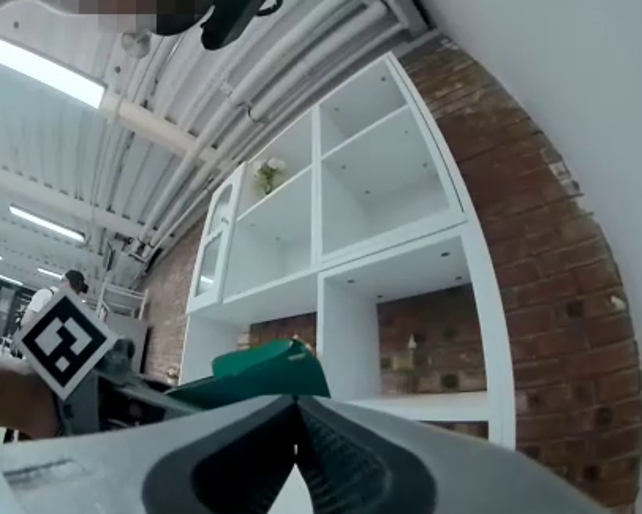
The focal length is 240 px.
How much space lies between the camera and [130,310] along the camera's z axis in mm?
3070

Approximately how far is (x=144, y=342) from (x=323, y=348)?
9.479 feet

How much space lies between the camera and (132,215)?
2866 mm

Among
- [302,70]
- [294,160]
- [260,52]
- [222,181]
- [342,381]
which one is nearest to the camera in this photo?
[342,381]

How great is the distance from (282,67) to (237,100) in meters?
0.352

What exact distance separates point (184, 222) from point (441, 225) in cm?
280.6

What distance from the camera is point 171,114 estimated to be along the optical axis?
1.707 meters

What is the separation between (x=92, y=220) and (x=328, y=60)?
3634 millimetres

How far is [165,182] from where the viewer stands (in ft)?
7.834

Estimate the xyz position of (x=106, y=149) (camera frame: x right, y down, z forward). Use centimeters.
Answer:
(-222.2, -118.9, 185.0)

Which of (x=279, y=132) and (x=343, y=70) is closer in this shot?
(x=343, y=70)

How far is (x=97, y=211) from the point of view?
8.450ft

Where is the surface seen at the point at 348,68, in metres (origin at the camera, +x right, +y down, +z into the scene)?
(0.180, -1.105, 1.216)

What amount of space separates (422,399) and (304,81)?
162.0cm

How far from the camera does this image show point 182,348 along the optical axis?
5.263 feet

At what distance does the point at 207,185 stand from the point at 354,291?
195.5 centimetres

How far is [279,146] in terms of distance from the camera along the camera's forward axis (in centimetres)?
93.0

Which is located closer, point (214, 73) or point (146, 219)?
point (214, 73)

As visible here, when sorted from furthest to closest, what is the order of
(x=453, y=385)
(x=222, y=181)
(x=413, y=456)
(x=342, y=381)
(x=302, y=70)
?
(x=222, y=181) > (x=302, y=70) > (x=453, y=385) > (x=342, y=381) > (x=413, y=456)

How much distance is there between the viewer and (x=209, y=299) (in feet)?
2.518

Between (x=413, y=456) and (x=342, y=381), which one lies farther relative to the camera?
(x=342, y=381)

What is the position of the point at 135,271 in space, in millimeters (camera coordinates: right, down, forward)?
(-3334, 217, 3565)

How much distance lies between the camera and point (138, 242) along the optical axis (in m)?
2.756
